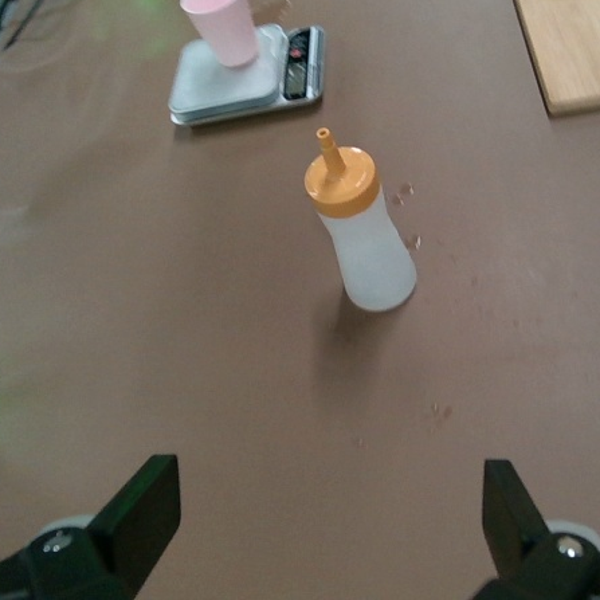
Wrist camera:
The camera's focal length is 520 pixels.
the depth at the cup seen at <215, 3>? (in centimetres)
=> It's about 60.5 cm away.
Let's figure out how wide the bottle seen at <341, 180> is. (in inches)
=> Just about 1.9 in.
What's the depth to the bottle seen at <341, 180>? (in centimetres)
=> Somewhere near 37.0 cm.
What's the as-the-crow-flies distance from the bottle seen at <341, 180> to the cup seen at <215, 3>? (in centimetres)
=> Best guess: 38.2 cm.
